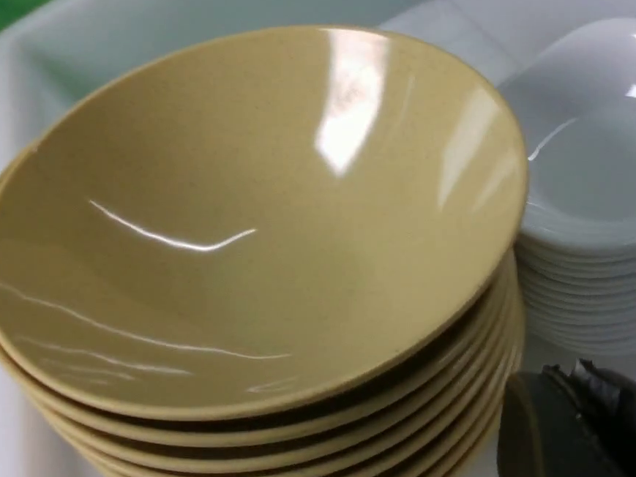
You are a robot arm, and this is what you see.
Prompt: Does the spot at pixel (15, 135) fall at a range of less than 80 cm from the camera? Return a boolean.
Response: true

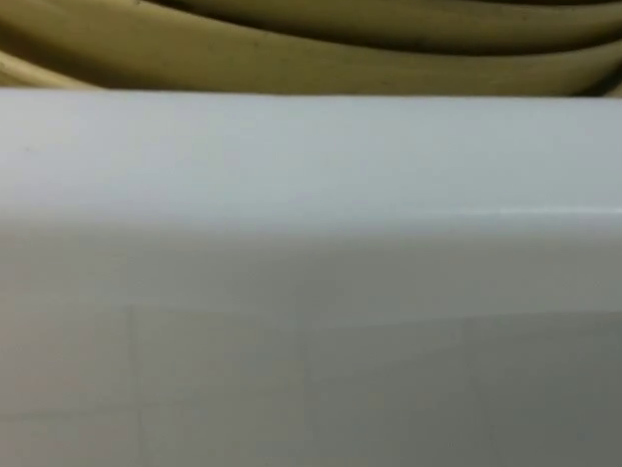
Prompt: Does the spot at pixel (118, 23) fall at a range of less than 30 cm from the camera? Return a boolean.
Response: true

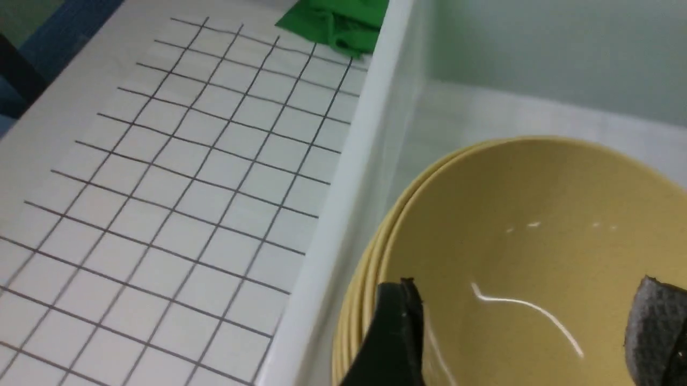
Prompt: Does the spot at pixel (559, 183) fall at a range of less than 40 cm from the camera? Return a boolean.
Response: true

